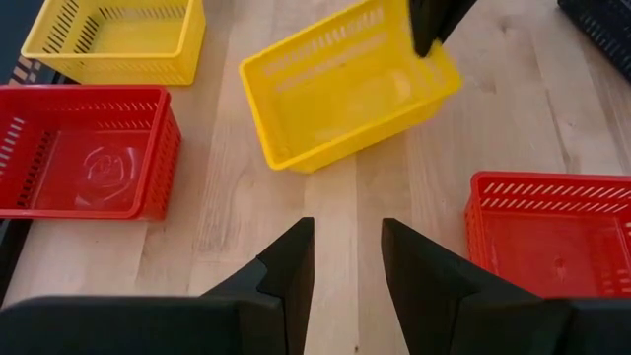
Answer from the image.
The top red perforated plastic basket at (91, 138) is on the left or the right of the end effector?
left
In the eye-in-hand camera, how far vertically is the yellow basket at (340, 84) from the gripper's approach line? (in centimetres) Use signs: + is down.
-3.8
In this picture, how far from the camera is the black basket at (601, 16)? (in centimetres)
30.6
